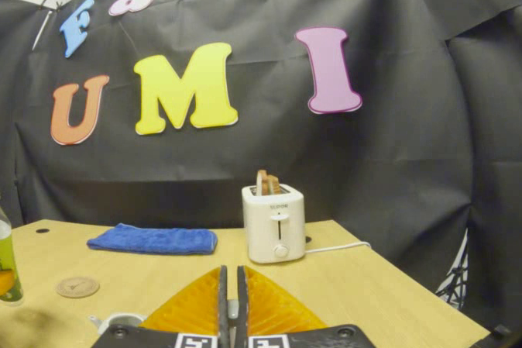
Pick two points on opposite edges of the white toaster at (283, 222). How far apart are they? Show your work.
Physical size ≈ 12.9 cm
Edge pixels: (244, 225), (305, 221)
Size in pixels = sqrt((305 - 244)^2 + (225 - 221)^2) = 61 px
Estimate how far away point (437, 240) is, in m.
0.529
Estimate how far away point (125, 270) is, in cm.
44.9
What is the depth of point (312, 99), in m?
0.658
